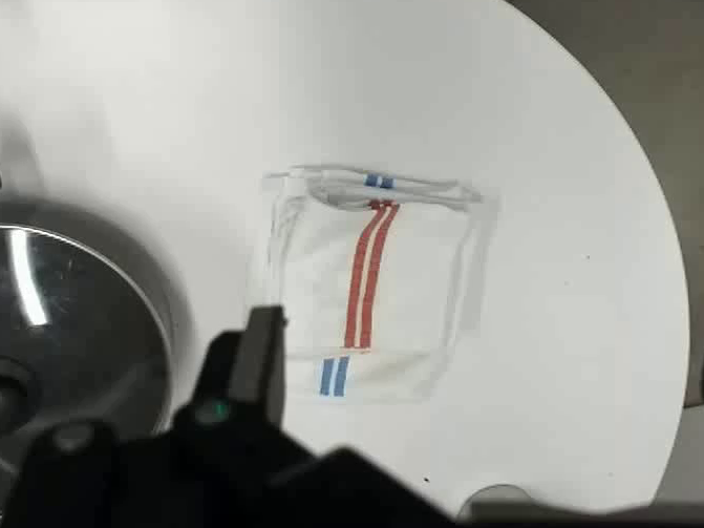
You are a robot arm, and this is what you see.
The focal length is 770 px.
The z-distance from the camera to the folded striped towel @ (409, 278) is 67.3 cm.
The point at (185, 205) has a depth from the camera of 66.7 cm.
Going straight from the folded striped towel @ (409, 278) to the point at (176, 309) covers 21.2 cm.
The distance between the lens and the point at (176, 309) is 69.7 cm.
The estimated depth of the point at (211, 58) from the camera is 62.8 cm.
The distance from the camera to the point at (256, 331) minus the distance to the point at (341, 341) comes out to -52.6 cm.
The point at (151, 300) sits 59.6 cm from the camera.
